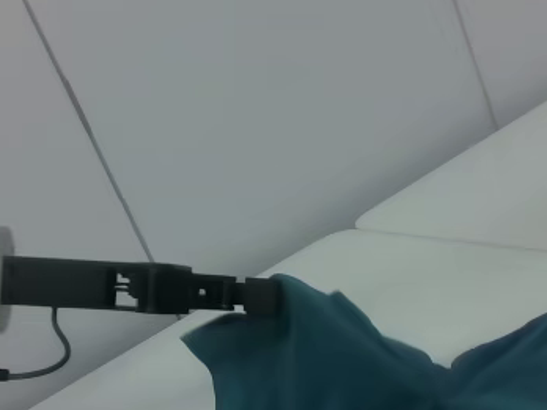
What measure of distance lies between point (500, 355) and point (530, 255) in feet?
0.486

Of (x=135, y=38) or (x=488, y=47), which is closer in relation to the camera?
(x=135, y=38)

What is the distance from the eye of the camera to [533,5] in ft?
3.264

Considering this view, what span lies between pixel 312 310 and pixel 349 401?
53mm

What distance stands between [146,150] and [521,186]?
1.049 feet

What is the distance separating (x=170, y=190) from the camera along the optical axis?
0.859 metres

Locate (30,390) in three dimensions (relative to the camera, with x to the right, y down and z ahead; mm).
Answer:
(-211, 161, 811)

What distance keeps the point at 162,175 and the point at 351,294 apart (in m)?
0.229

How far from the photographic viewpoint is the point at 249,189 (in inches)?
35.05

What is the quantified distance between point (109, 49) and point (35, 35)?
0.064 m

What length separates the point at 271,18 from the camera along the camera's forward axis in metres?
0.877

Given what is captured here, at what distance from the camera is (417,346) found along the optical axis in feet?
1.937

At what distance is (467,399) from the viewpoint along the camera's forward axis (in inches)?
18.86

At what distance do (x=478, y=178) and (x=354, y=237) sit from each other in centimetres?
12.1

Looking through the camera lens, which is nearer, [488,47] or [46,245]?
[46,245]

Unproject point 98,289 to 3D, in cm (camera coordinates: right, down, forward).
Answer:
(-8.3, 4.0, 44.7)

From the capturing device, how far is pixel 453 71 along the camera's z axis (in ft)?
3.171

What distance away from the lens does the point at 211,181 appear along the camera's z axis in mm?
874

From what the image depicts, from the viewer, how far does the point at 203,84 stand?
2.817ft

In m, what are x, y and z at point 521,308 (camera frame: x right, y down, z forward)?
(0.150, 0.063, 0.582)

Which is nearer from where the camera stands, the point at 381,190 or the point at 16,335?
the point at 16,335
